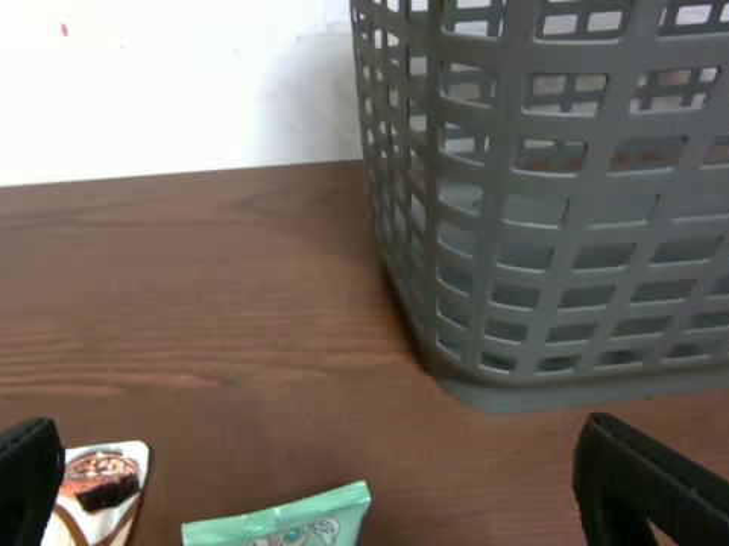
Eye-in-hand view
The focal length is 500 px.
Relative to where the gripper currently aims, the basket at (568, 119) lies 9.3 cm right and 4.7 cm up.
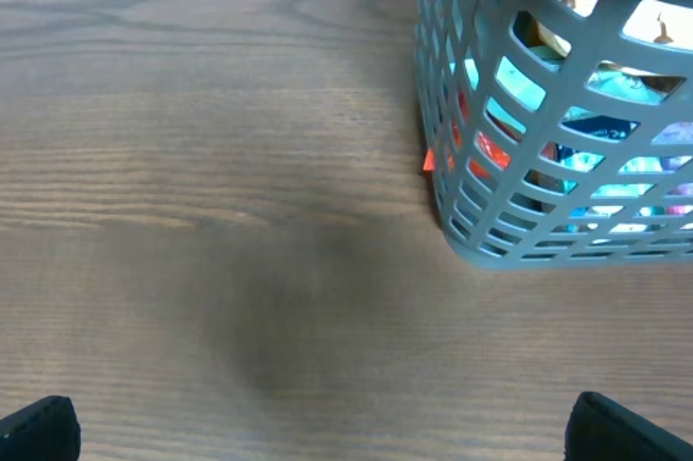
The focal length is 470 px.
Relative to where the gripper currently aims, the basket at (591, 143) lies 11.4 cm right and 3.4 cm up.
